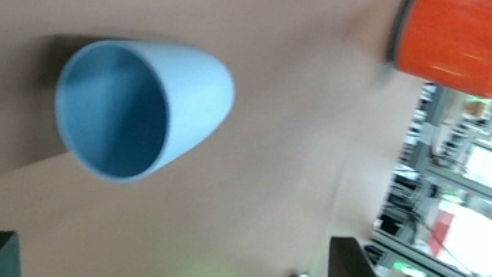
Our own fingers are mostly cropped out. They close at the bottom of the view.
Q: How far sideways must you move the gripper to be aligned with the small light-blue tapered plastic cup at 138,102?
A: 3.5 centimetres left
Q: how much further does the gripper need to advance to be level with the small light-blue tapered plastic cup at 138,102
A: 18.1 centimetres
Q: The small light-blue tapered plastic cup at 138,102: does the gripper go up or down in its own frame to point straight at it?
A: up
